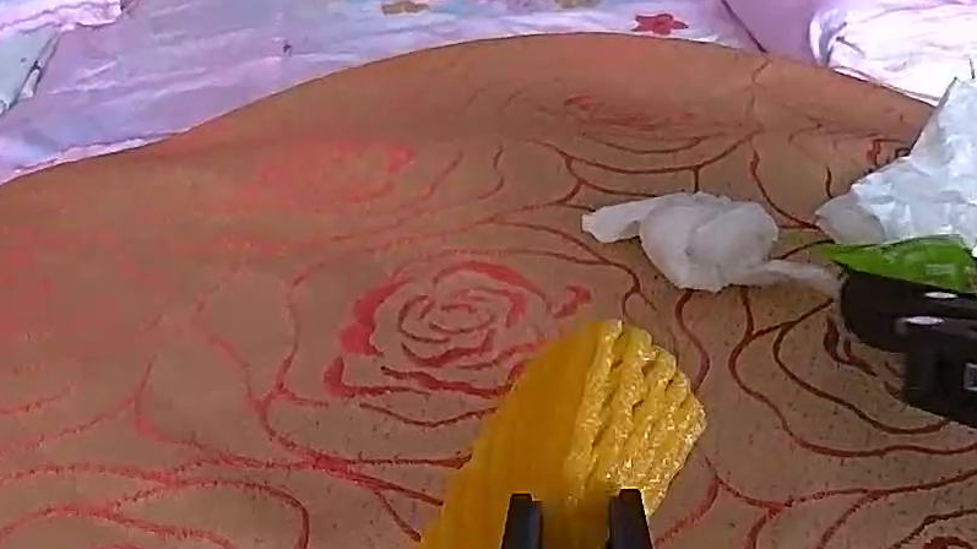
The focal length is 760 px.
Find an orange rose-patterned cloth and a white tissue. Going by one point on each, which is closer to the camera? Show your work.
Orange rose-patterned cloth: at (188, 389), depth ≈ 19.6 cm
White tissue: at (705, 240), depth ≈ 22.3 cm
Compare the depths: 19.6 < 22.3
Closer: orange rose-patterned cloth
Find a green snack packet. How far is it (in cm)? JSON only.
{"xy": [937, 262], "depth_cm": 21.0}
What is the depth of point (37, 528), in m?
0.159
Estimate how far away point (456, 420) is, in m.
0.198
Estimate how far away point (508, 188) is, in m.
0.272
